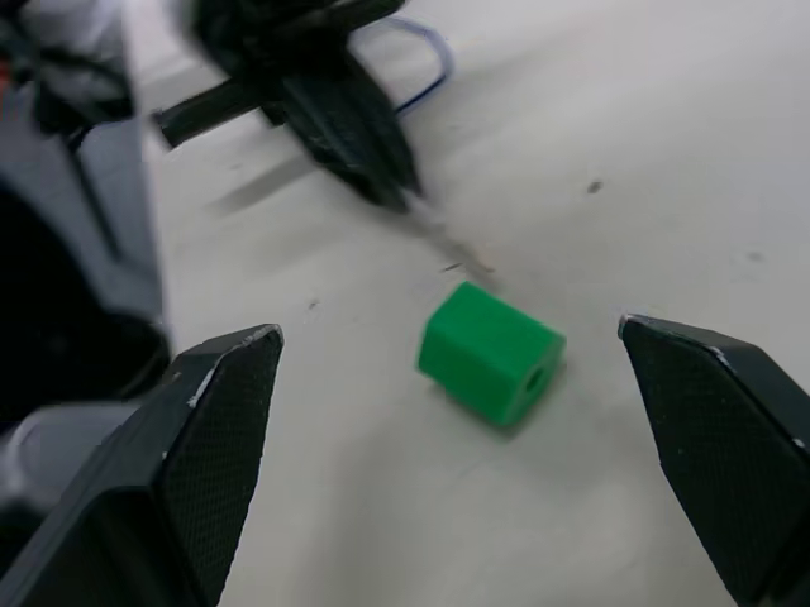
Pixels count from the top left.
| grip width for the green block seen at [494, 357] | 1.4 inches |
| depth to the green block seen at [494, 357] | 4.7 inches |
